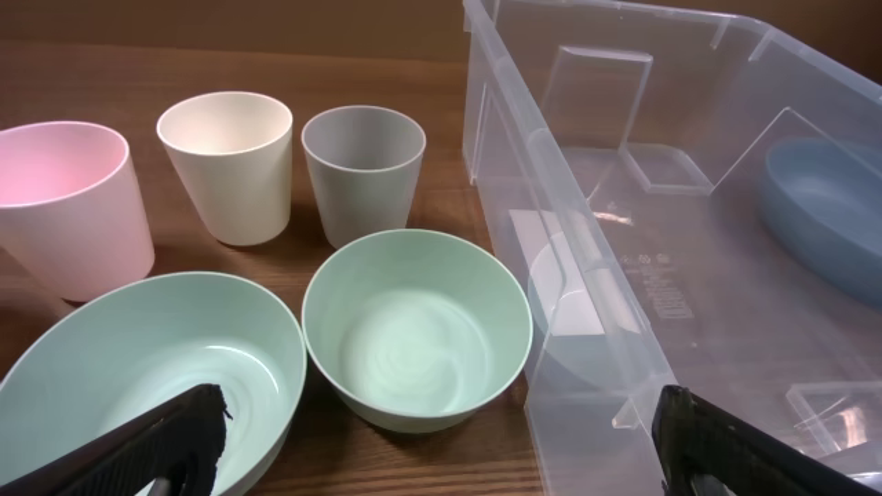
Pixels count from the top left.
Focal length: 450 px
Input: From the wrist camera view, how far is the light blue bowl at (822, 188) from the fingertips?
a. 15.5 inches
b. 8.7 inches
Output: a
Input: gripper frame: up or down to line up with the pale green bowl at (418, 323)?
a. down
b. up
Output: a
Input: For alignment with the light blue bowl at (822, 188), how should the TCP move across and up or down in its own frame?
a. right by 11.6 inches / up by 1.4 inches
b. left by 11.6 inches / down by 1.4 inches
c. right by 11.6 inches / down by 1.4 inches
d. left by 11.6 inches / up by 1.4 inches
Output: c
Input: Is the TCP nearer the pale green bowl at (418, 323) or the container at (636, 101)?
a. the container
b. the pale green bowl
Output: b
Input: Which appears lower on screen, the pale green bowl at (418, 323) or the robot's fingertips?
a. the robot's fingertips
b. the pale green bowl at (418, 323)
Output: a
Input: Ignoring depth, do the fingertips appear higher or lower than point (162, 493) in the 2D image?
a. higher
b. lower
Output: a
